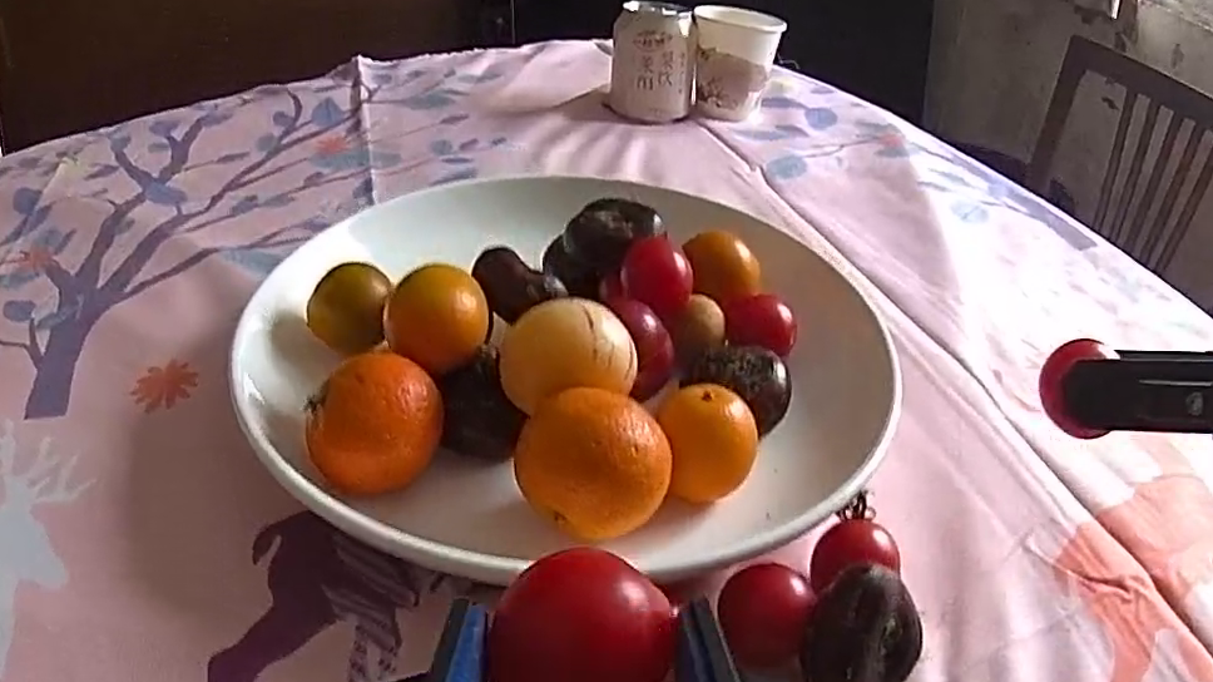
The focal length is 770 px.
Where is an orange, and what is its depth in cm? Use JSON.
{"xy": [592, 464], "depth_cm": 21.8}
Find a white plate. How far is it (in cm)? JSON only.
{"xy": [460, 520], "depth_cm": 24.6}
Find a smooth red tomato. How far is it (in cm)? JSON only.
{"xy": [760, 317], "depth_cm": 30.7}
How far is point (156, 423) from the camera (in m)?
0.284
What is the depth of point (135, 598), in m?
0.221
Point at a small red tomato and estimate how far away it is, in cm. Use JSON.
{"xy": [578, 651], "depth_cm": 11.4}
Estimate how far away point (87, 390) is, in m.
0.298
